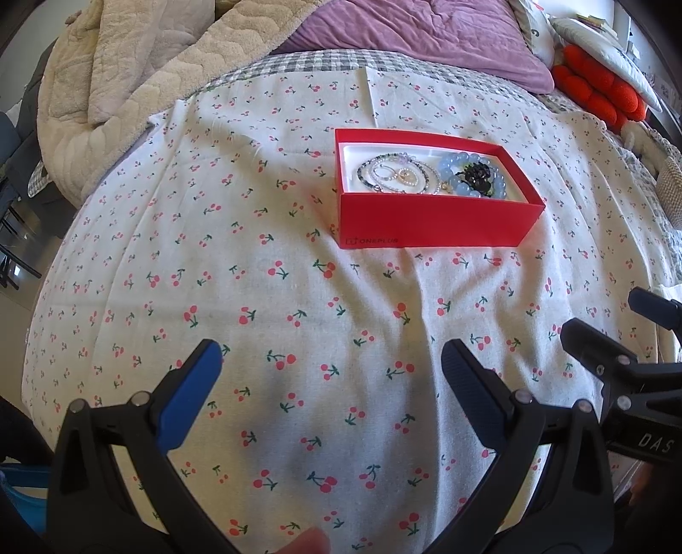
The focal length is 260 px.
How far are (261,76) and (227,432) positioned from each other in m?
0.457

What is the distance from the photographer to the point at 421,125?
294mm

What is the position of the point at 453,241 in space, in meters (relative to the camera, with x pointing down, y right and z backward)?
(-0.022, 0.103, -0.200)

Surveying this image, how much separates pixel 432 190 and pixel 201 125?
12.73 inches

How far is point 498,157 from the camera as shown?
0.710 ft

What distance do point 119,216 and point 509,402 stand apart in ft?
1.352

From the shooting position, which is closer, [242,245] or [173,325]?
[173,325]

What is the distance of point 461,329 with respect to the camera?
0.558 ft

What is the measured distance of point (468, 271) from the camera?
0.627 feet

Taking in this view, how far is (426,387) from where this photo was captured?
0.149 m

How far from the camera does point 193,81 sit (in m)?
0.354

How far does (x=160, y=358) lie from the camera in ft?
0.528

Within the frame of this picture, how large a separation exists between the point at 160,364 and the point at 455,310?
0.225 m

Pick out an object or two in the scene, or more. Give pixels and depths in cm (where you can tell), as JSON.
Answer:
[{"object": "fluffy cream blanket", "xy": [128, 72]}, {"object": "red box", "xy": [431, 221], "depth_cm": 18.1}, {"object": "bed cloth", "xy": [299, 298], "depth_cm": 18.3}]

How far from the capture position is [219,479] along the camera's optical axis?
4.52 inches

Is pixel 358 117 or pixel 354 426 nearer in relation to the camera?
pixel 354 426

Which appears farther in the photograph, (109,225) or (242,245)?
(109,225)

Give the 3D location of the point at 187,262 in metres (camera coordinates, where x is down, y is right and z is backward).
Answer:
(-0.005, -0.124, -0.205)
